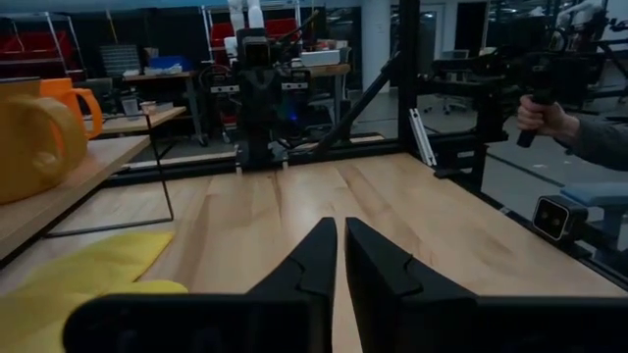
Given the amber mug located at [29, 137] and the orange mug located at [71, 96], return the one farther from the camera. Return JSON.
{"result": "orange mug"}
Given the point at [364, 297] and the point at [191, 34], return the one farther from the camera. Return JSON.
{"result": "point at [191, 34]"}
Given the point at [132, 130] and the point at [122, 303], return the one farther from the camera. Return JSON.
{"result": "point at [132, 130]"}
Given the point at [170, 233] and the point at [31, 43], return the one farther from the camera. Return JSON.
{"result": "point at [31, 43]"}
